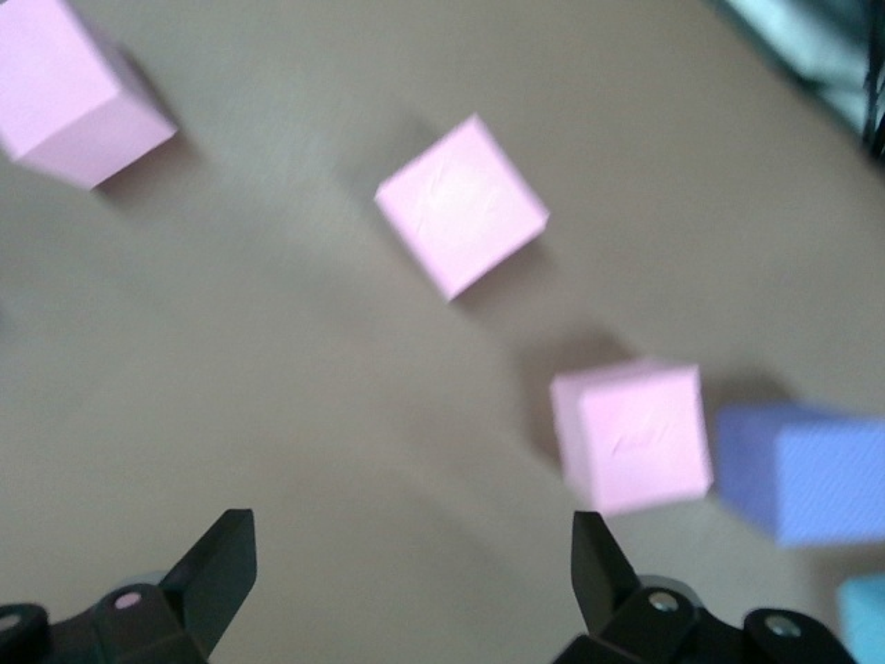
Figure out the three-component gripper-frame offset to the pink cube at column 631, row 432.
4.1 in right, 0.2 in up and 4.2 in forward, relative to the hand.
What side-to-side motion aligns the claw with the purple cube at column 799, row 469?
Looks like 7.6 in right.
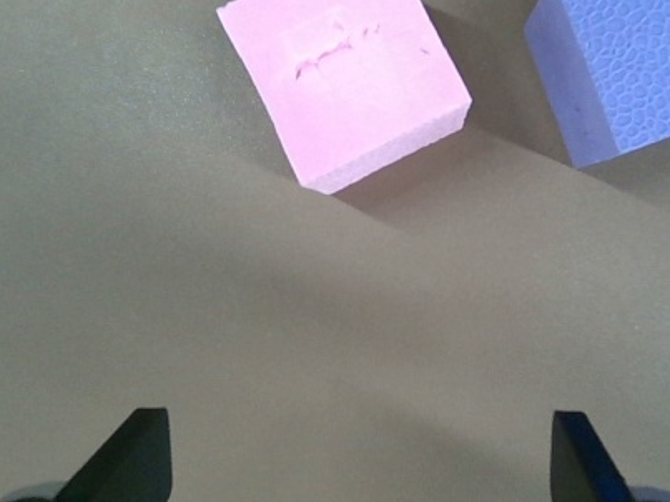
Figure out the three-component gripper-frame offset to the light blue block at column 655, row 39.
3.5 in right, 4.3 in up and 1.6 in forward, relative to the hand.
What side-to-side motion aligns the claw with the pink block at column 349, row 63?
Looks like 0.2 in left.
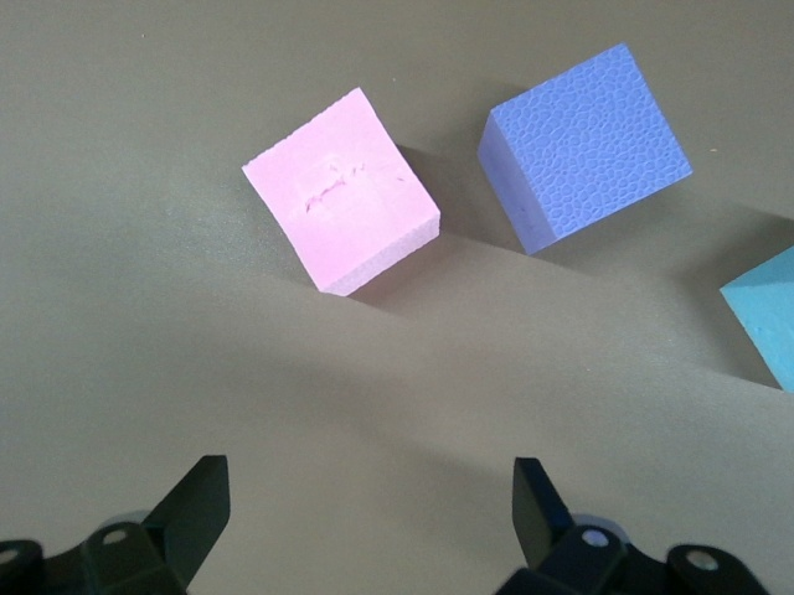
Figure out the three-component gripper-frame offset to the light blue block at column 583, row 145.
3.3 in right, 4.8 in up and 1.5 in forward, relative to the hand.
What side-to-side motion aligns the claw with the pink block at column 354, row 211?
Looks like 0.4 in left.
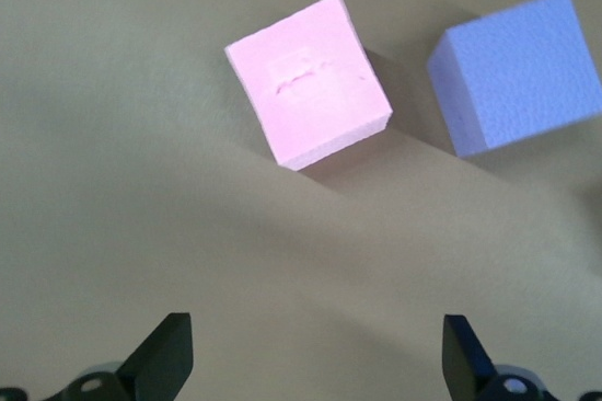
Figure out the three-component gripper-frame offset to the light blue block at column 513, row 77.
3.5 in right, 4.2 in up and 1.6 in forward, relative to the hand.
What side-to-side motion aligns the claw with the pink block at column 304, row 71?
Looks like 0.3 in left.
